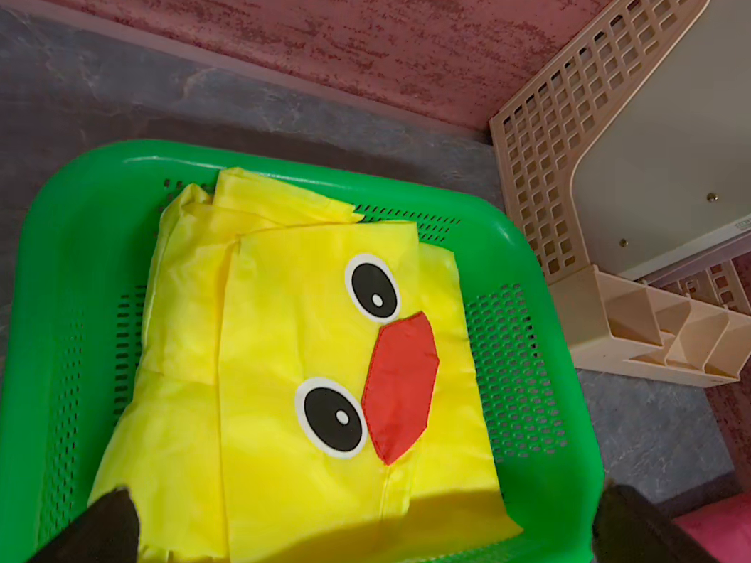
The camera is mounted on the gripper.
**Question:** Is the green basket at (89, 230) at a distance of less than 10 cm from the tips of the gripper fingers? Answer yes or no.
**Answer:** no

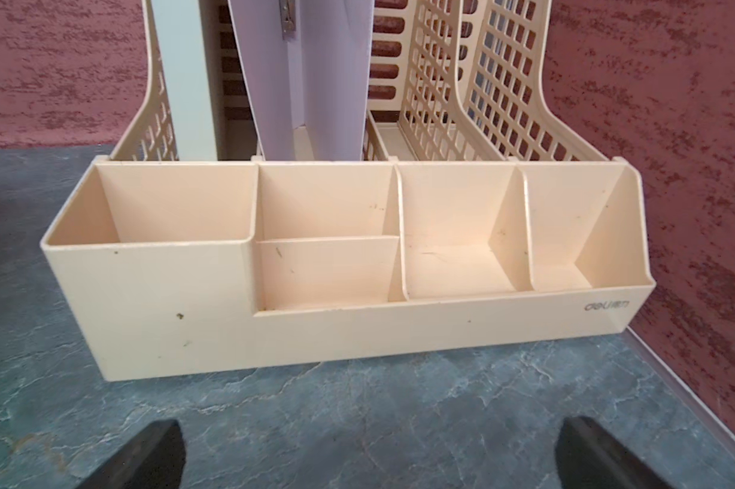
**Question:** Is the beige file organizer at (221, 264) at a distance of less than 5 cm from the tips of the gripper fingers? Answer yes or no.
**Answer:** no

